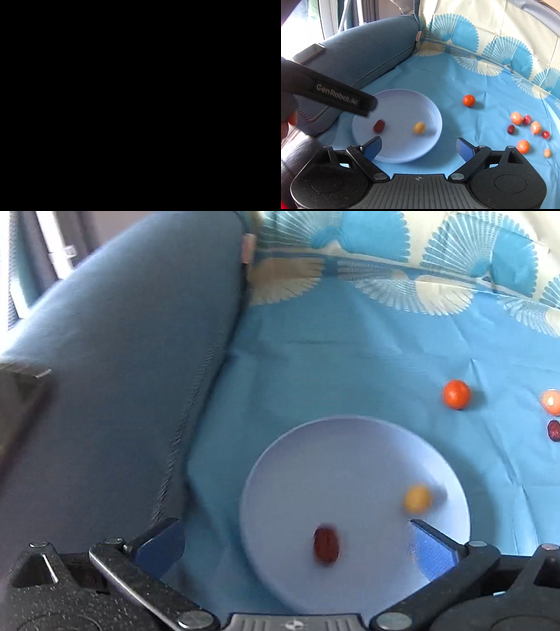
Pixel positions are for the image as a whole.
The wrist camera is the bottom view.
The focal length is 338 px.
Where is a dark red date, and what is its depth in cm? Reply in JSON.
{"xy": [327, 544], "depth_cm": 25.8}
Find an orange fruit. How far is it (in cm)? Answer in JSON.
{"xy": [457, 395], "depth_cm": 37.3}
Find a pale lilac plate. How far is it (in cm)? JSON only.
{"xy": [329, 454], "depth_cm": 32.1}
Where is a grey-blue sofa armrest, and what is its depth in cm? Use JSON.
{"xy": [116, 373], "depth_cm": 22.0}
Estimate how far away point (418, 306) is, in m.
0.52
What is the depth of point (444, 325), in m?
0.49
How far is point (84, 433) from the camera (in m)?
0.18
